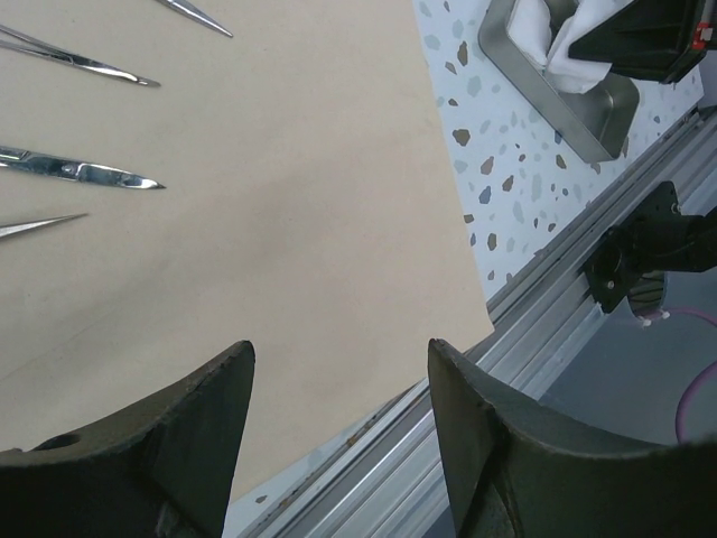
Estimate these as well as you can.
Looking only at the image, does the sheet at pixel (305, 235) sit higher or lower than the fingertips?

higher

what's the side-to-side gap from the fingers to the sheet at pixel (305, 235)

left by 32 millimetres

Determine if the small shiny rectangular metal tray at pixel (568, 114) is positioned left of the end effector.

no

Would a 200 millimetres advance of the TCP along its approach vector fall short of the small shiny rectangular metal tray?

yes

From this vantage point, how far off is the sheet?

299 millimetres

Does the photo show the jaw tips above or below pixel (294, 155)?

below

